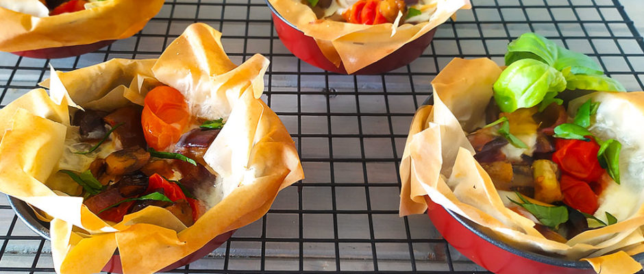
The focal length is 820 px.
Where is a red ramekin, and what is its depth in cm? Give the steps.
Location: (64, 51)
Edges: (11, 52), (114, 40)
Size in the image = √((114 - 11)² + (52 - 40)²) = 104 px
Actual size ≈ 5.9 cm
Depth = focal length × actual size / size in the image = 820 × 5.9 / 104 = 46.5 cm
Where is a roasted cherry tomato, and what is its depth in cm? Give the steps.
Location: (164, 116)
Edges: (159, 150), (168, 86)
Size in the image = √((168 - 159)² + (150 - 86)²) = 65 px
Actual size ≈ 3.2 cm
Depth = focal length × actual size / size in the image = 820 × 3.2 / 65 = 40.4 cm
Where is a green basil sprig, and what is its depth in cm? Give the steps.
Location: (545, 74)
Edges: (499, 77), (618, 82)
Size in the image = √((618 - 499)² + (82 - 77)²) = 119 px
Actual size ≈ 6.0 cm
Depth = focal length × actual size / size in the image = 820 × 6.0 / 119 = 41.3 cm
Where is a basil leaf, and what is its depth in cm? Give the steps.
Location: (526, 84)
Edges: (494, 95), (561, 73)
Size in the image = √((561 - 494)² + (95 - 73)²) = 71 px
Actual size ≈ 3.5 cm
Depth = focal length × actual size / size in the image = 820 × 3.5 / 71 = 40.4 cm
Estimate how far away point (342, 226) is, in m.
0.42
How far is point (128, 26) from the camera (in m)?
0.47
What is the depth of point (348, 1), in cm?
49.1
